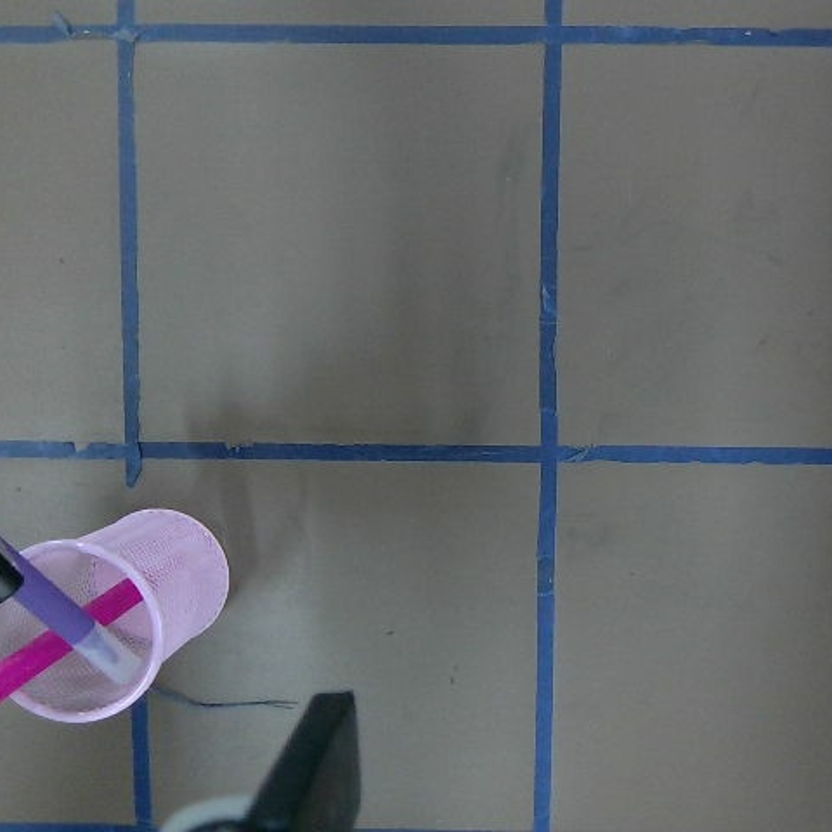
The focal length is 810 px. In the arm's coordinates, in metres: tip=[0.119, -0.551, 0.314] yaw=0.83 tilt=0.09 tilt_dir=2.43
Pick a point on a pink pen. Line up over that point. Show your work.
Pink pen: at (0, 680)
Spot straight below the gripper: (561, 502)
Error right in the picture ≈ -0.258 m
Error up in the picture ≈ -0.060 m
Picture right, in the arm's axes = (cos(yaw), sin(yaw)) = (cos(0.83), sin(0.83)) = (0.675, 0.738)
Picture up, in the arm's axes = (-sin(yaw), cos(yaw)) = (-0.738, 0.675)
Move = error right × picture right + error up × picture up = -0.258 × (0.675, 0.738) + (-0.060) × (-0.738, 0.675) = (-0.130, -0.231) m
Target = tip + move = (0.119, -0.551) + (-0.130, -0.231) = (-0.011, -0.782) m
Length of the move = √((-0.130)² + (-0.231)²) = 0.265 m
Lined up to begin with (within 0.02 m)? 0.265 ≥ 0.02, so no
